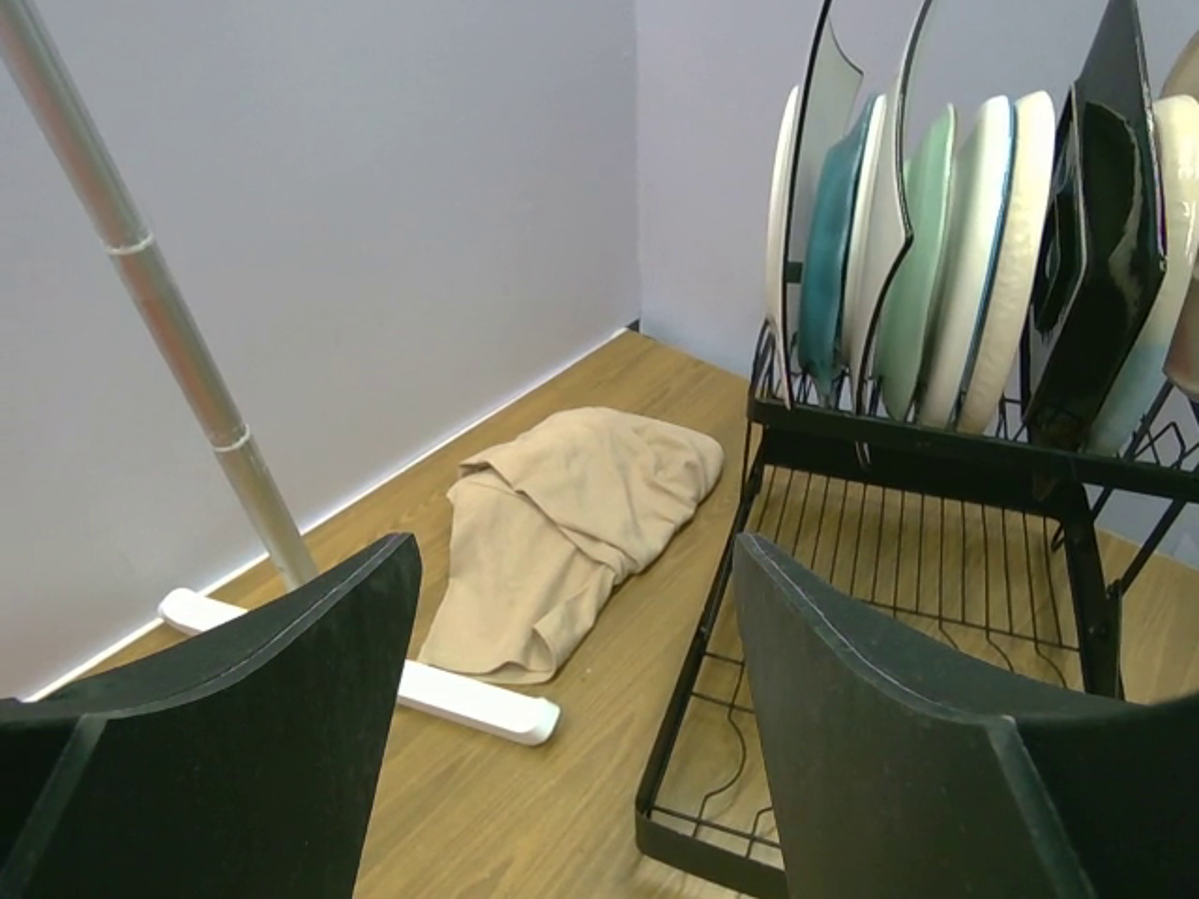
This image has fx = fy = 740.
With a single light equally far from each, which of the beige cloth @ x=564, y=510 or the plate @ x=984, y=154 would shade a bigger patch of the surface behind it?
The beige cloth
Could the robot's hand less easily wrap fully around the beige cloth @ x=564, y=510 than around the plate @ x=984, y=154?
Yes
